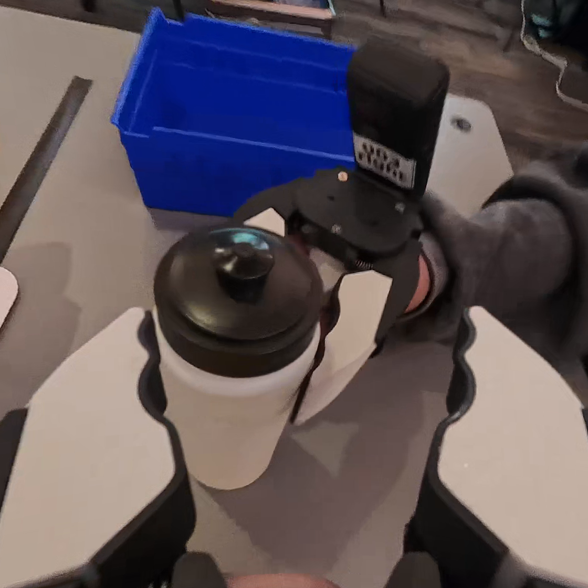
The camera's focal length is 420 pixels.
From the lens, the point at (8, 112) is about 20.5 inches away.
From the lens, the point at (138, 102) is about 17.3 inches away.
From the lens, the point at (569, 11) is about 106.5 inches away.
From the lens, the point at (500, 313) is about 15.4 inches away.
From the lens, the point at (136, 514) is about 2.5 inches away.
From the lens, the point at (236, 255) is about 5.9 inches away.
